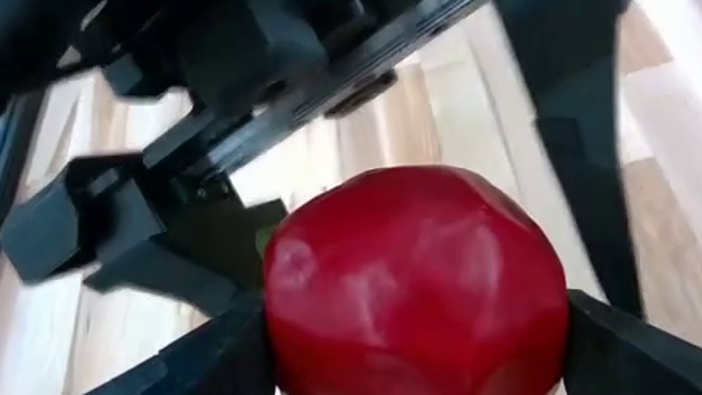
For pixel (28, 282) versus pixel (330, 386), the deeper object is pixel (28, 282).
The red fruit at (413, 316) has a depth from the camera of 9 cm.
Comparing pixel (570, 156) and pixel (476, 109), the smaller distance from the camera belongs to pixel (570, 156).
